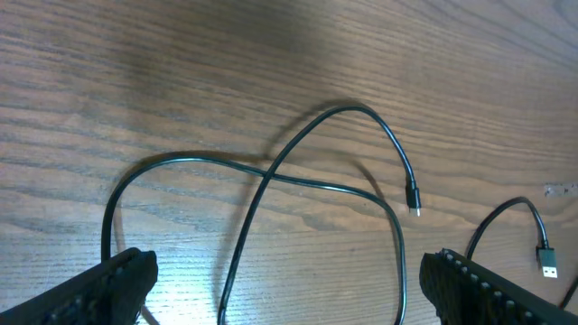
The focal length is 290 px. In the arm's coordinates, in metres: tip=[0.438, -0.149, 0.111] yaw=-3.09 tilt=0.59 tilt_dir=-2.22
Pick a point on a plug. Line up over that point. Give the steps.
Plug: at (546, 255)
Going straight down, the gripper lands at: (222, 207)
Offset right in the image ≈ 0.374 m
Offset up in the image ≈ -0.075 m
Image right, in the arm's axes = (cos(yaw), sin(yaw)) = (cos(-3.09), sin(-3.09)) = (-0.999, -0.052)
Image up, in the arm's axes = (-sin(yaw), cos(yaw)) = (0.052, -0.999)
Move = offset right × image right + offset up × image up = 0.374 × (-0.999, -0.052) + (-0.075) × (0.052, -0.999) = (-0.378, 0.055) m
Target = tip + move = (0.438, -0.149) + (-0.378, 0.055) = (0.060, -0.094) m
Length of the move = √((-0.378)² + 0.055²) = 0.382 m
Lined up already (within 0.02 m)? 0.382 ≥ 0.02, so no
